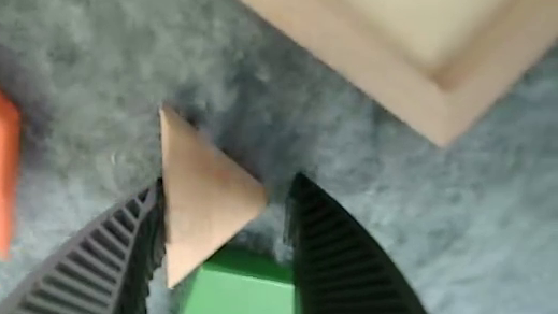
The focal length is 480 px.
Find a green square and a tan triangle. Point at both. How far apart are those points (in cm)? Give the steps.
Green square: pixel (237, 311), depth ≈ 13.5 cm
Tan triangle: pixel (215, 198), depth ≈ 11.9 cm
Gap across the image ≈ 3.4 cm
Depth gap = 13.5 − 11.9 = 1.6 cm
Total distance = √(gap across the image² + depth gap²) = √(3.4² + 1.6²) = 3.8 cm
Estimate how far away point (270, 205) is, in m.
0.13
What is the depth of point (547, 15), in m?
0.10
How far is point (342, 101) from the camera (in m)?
0.12
